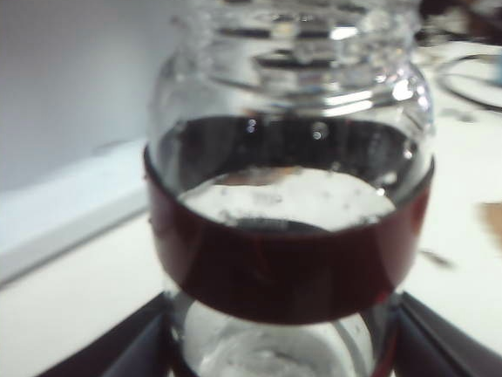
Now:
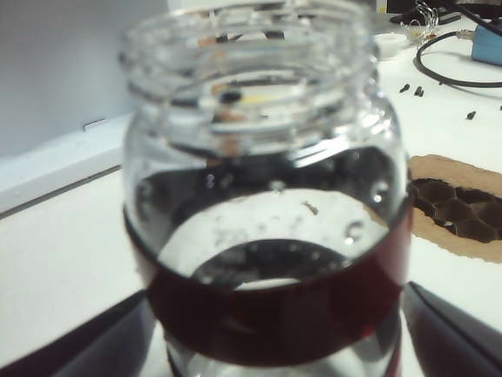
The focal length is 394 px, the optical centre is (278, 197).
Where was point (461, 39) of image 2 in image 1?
[487, 63]
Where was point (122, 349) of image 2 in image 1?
on the gripper
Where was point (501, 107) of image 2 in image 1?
out of view
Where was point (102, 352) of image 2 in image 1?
on the gripper
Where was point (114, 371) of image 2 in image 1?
on the gripper
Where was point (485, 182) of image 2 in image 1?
out of view
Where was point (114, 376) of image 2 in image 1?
on the gripper
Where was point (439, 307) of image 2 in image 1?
on the gripper
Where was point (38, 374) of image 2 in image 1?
on the gripper
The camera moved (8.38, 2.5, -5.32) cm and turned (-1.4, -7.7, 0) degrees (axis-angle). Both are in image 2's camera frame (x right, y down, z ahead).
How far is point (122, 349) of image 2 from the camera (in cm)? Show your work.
Match in image 1: it moves with the camera, so can't triangulate
Estimated depth ≈ 7.9 cm
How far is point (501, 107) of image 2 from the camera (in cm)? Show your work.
Match in image 1: out of view, so can't triangulate
Estimated depth ≈ 31.5 cm
